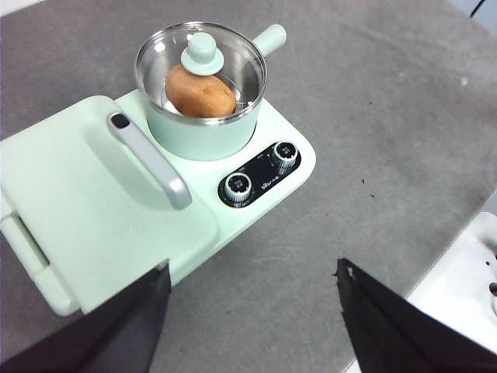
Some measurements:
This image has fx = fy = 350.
Query: What move in the gripper's own frame would carry the fingertips to the orange-brown potato at (197, 96)?
Result: 2.7 inches to the left, 1.0 inches up, 12.9 inches forward
